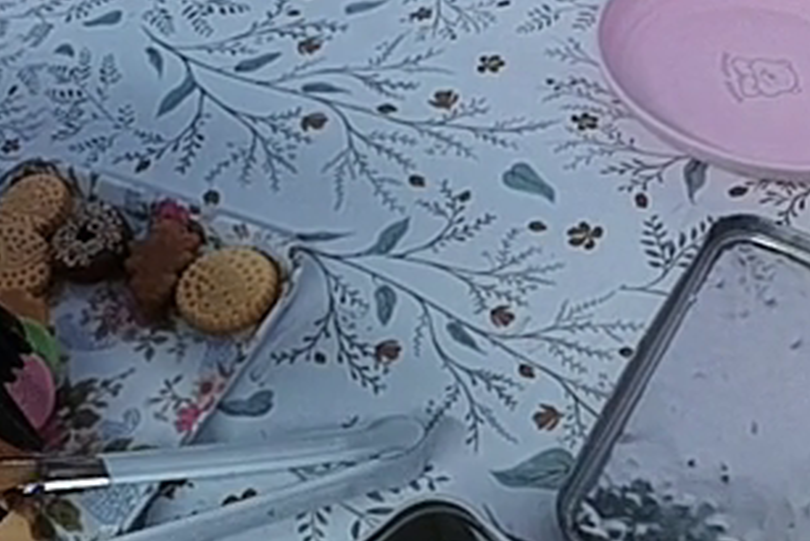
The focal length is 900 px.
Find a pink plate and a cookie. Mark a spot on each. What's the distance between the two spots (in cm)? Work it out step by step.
Pink plate: at (763, 62), depth ≈ 47.1 cm
Cookie: at (230, 288), depth ≈ 41.4 cm
Difference in the image plane ≈ 31.5 cm
Depth difference = 47.1 − 41.4 = 5.7 cm
Total distance = √(difference in the image plane² + depth difference²) = √(31.5² + 5.7²) = 32.0 cm
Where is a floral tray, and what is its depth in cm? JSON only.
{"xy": [141, 386], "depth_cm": 40.2}
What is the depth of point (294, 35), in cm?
56.3
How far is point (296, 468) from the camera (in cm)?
36.5
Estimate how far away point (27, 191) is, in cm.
48.7
